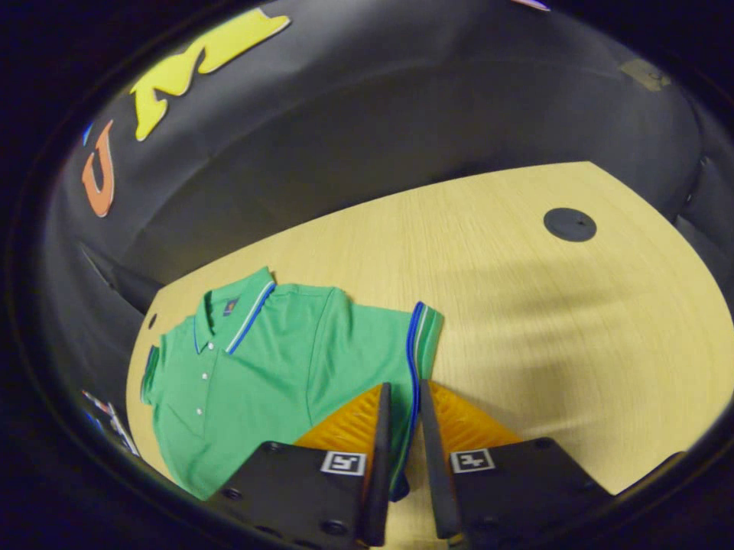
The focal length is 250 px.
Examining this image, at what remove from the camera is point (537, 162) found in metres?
0.240

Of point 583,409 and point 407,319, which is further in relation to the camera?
point 407,319

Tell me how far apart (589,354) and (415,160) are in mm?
296

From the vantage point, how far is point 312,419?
5.83 inches

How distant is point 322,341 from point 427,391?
0.106 metres

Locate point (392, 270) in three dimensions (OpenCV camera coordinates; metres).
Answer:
(0.023, -0.004, 0.219)

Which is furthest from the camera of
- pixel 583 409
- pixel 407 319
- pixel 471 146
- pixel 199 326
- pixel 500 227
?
pixel 199 326

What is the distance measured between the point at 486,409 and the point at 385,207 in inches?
10.80

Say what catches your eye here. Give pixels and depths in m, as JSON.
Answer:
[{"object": "shirt", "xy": [255, 367], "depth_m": 0.203}]

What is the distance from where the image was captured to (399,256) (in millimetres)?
228

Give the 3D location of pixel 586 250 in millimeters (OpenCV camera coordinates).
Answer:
(175, -24, 138)

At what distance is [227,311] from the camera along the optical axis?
293 millimetres

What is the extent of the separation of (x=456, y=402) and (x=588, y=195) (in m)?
0.270

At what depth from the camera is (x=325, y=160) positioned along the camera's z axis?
28.3cm

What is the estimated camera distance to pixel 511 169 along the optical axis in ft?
0.843

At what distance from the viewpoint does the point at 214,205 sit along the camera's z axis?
340 mm

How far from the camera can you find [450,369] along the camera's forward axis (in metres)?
0.135

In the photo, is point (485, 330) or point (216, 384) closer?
point (485, 330)
